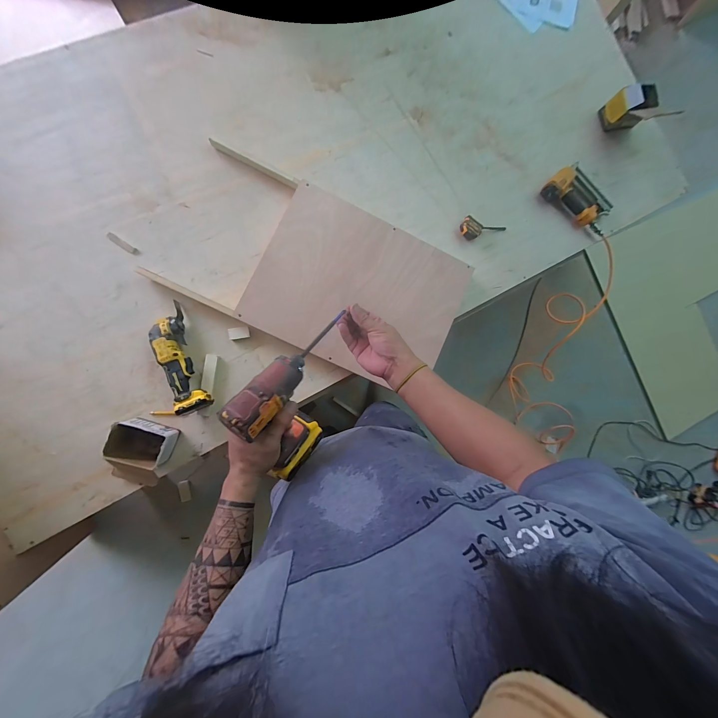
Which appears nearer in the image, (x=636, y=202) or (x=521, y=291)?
(x=636, y=202)

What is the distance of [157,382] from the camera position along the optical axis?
0.85m

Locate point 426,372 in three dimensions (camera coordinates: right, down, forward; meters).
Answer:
(0.104, 0.020, 0.466)

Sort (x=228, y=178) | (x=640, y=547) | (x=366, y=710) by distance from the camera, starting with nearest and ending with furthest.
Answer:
(x=366, y=710) < (x=640, y=547) < (x=228, y=178)

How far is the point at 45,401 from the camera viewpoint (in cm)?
81.6

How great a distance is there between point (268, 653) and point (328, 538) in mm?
96

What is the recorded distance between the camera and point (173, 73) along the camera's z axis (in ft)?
2.85

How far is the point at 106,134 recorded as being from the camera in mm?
849

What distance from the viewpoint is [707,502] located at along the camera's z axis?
161.7 centimetres

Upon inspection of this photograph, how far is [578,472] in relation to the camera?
30.5 cm

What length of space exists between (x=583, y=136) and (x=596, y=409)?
49.15 inches

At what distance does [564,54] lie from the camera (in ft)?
3.43

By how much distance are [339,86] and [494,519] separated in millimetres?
1237

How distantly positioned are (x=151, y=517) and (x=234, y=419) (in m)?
1.34

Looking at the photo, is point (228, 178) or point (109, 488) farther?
point (228, 178)

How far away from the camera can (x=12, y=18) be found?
1267mm

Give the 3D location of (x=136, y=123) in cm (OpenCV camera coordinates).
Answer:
(-63.1, -66.8, 85.5)

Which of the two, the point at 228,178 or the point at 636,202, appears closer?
the point at 228,178

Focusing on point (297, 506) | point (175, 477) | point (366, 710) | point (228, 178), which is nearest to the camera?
point (366, 710)

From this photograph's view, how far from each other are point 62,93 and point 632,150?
1777 millimetres

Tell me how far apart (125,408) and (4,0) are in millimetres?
1907

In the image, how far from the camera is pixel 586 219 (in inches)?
39.50

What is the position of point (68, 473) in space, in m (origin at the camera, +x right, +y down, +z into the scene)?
(-0.748, 0.295, 0.777)
